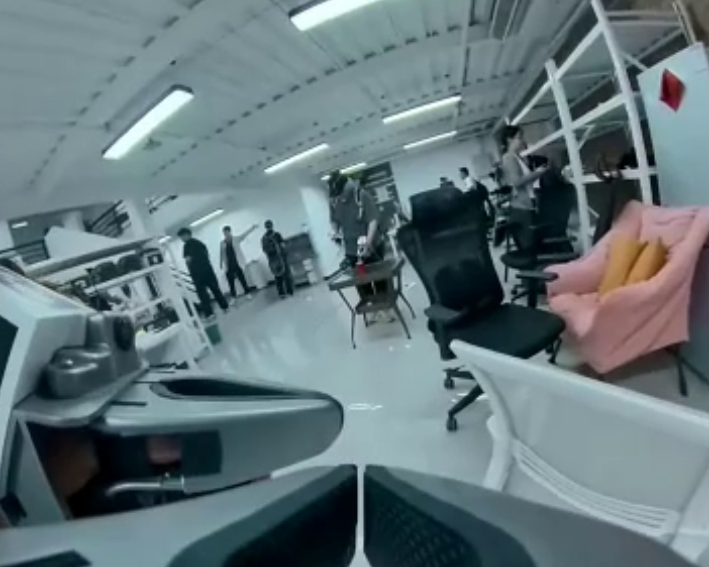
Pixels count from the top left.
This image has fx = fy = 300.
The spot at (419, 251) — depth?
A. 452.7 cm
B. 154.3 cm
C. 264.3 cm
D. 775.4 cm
B
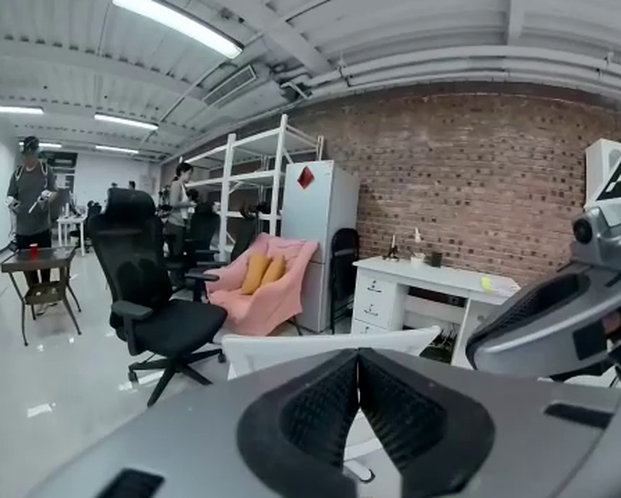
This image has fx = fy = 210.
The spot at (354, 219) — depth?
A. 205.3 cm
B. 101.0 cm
A
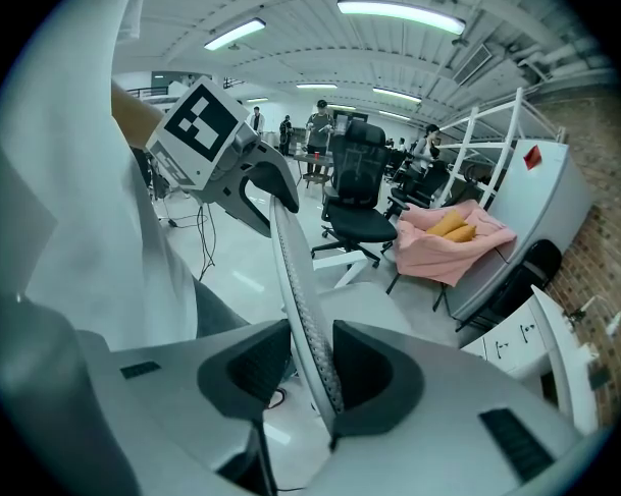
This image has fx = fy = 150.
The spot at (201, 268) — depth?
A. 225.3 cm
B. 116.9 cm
B
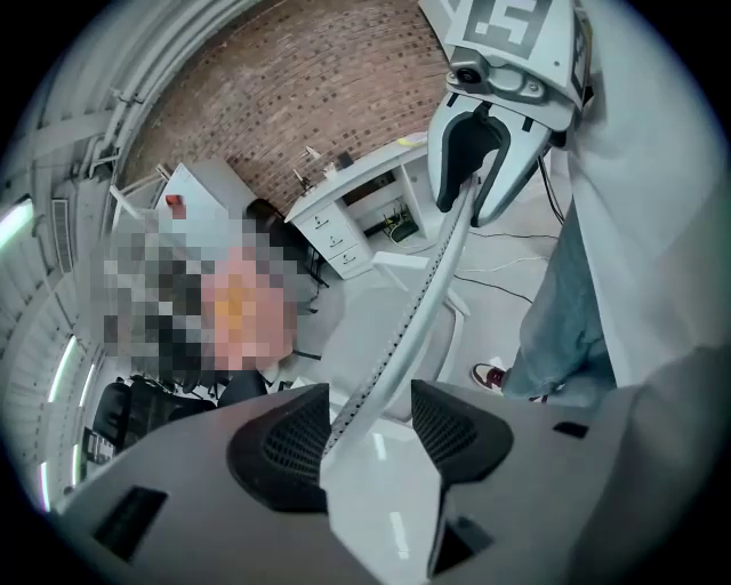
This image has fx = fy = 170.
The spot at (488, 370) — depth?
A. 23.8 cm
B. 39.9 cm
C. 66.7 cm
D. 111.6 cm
C
